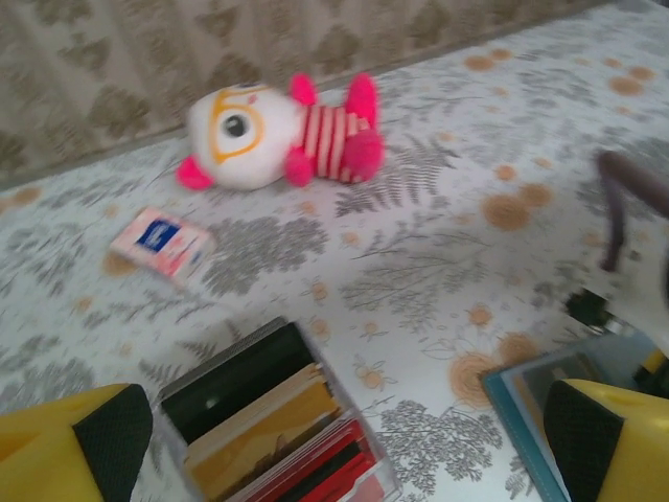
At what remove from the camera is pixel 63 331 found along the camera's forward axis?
34.0cm

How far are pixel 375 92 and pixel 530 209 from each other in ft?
0.626

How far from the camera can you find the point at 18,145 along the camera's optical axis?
45.4cm

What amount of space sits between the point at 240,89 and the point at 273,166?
0.271ft

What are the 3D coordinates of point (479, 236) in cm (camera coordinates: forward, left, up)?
(38.0, -13.2, 1.4)

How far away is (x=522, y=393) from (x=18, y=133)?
55.8 cm

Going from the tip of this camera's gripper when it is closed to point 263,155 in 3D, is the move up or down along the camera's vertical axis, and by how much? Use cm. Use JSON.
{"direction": "up", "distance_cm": 12.2}

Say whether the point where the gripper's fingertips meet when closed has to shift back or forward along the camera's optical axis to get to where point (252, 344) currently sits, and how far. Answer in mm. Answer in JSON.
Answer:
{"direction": "forward", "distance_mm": 152}

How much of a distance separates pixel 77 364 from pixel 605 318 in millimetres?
371

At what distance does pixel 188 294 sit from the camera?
0.356 metres

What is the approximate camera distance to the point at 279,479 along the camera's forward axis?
0.223m

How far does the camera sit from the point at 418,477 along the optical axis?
0.267 m

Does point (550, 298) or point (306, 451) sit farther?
point (550, 298)

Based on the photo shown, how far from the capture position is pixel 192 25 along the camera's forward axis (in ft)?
1.438

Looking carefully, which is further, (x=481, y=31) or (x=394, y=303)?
(x=481, y=31)

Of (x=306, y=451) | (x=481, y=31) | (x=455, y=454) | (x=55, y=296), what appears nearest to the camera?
(x=306, y=451)

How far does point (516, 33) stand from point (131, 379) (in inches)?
25.88

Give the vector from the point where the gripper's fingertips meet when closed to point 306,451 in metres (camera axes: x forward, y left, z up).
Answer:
(0.136, 0.020, -0.079)

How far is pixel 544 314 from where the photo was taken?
331mm

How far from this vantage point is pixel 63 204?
42.7 cm

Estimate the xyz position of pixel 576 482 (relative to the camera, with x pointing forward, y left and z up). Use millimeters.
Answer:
(82, -49, -47)

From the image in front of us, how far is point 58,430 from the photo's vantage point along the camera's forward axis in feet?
0.224

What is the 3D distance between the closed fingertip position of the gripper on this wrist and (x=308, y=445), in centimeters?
15.8

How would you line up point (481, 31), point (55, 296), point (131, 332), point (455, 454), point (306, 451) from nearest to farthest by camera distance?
point (306, 451)
point (455, 454)
point (131, 332)
point (55, 296)
point (481, 31)

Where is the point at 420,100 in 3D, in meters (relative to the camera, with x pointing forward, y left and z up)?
(0.505, -0.103, 0.187)

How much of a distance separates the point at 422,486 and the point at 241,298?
19.9 cm
